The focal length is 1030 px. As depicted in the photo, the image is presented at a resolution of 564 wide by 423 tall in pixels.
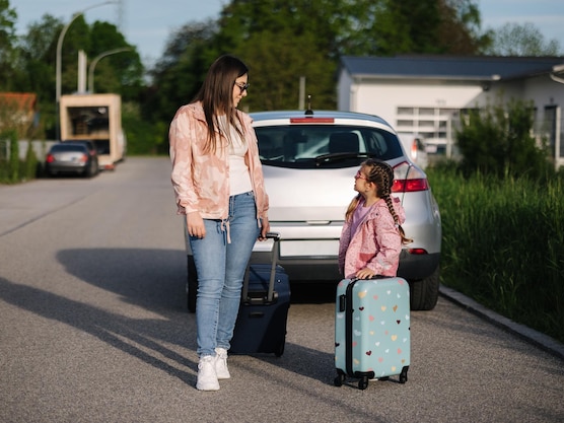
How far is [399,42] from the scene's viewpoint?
73.5m

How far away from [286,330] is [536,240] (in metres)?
3.29

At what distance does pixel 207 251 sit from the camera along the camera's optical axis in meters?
5.62

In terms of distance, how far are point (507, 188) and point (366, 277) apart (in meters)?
6.38

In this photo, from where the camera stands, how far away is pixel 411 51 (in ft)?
252

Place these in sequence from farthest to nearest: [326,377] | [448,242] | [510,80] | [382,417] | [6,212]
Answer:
[510,80]
[6,212]
[448,242]
[326,377]
[382,417]

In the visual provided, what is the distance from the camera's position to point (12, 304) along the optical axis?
8723mm

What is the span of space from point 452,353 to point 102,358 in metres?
2.23

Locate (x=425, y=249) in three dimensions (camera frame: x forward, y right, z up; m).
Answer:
(7.91, 1.10, -0.29)

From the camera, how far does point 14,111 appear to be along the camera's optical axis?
39388 millimetres

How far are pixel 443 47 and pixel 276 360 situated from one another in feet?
247

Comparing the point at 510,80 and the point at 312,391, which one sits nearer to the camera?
the point at 312,391

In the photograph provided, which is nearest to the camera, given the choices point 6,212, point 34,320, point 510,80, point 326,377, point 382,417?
point 382,417

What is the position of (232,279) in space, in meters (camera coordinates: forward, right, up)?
(5.87, -0.28, -0.39)

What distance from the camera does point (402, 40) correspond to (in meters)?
73.5

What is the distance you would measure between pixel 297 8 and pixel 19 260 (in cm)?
6331

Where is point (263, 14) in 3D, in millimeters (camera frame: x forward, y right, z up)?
(73057, -1329, 13929)

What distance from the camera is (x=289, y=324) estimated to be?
7778mm

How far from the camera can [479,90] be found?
4088cm

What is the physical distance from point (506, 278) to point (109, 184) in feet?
84.4

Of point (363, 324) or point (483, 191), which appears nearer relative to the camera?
point (363, 324)

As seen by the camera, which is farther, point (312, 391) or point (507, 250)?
point (507, 250)

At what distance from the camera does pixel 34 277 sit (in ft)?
34.6
